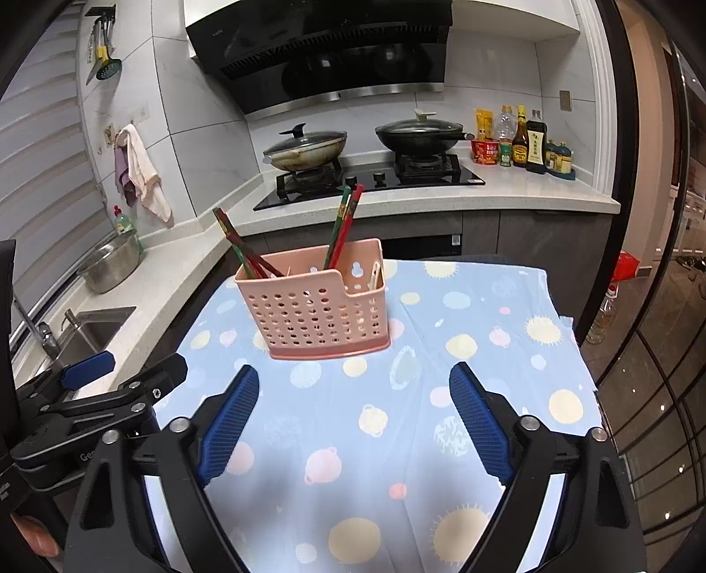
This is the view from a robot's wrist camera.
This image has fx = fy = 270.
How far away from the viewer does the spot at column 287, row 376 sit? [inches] 14.5 inches
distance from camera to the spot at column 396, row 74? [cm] 81.7 centimeters
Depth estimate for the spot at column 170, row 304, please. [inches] 19.2 inches
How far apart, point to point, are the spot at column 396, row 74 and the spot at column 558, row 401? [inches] 46.1 inches
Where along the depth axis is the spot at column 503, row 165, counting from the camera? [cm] 93.0 centimeters
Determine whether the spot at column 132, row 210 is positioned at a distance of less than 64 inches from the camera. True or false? True
